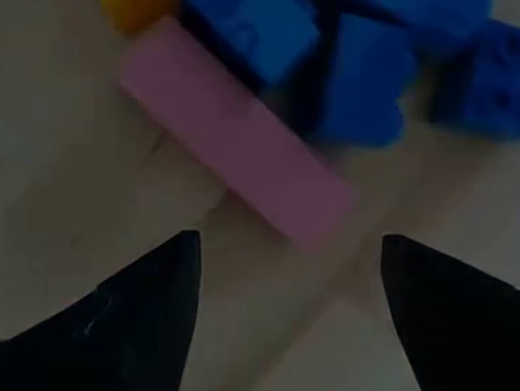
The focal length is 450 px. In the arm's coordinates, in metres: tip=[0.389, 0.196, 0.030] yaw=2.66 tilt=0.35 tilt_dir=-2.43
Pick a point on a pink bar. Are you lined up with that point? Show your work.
Pink bar: pixel (237, 149)
Going straight down, the gripper lands at: (279, 232)
Gap right in the image: about -0.013 m
Gap up in the image: about 0.023 m
Image right, in the arm's axes = (cos(yaw), sin(yaw)) = (cos(2.66), sin(2.66)) = (-0.886, 0.463)
Image up, in the arm's axes = (-sin(yaw), cos(yaw)) = (-0.463, -0.886)
Move = gap right * image right + gap up * image up = -0.013 * (-0.886, 0.463) + 0.023 * (-0.463, -0.886) = (0.001, -0.026) m
Target = tip + move = (0.389, 0.196) + (0.001, -0.026) = (0.390, 0.170) m
Length of the move = sqrt(0.001^2 + (-0.026)^2) = 0.026 m
Lined up (within 0.02 m)? 0.026 >= 0.02, so no
